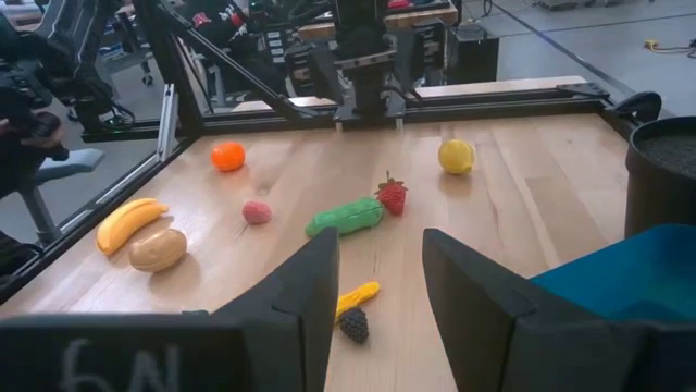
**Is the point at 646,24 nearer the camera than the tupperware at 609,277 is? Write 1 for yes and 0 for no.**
0

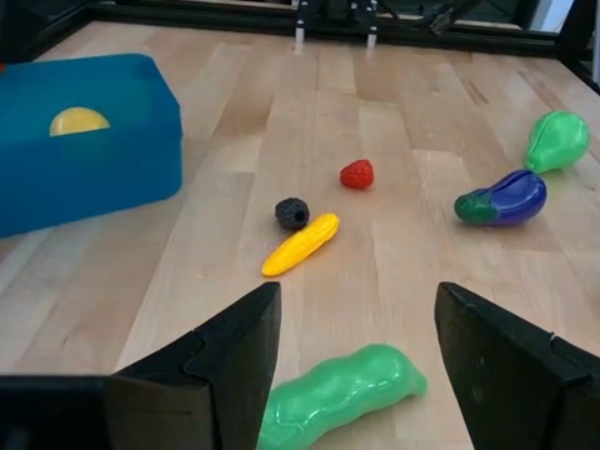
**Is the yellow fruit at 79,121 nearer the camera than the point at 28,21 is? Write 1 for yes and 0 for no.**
0

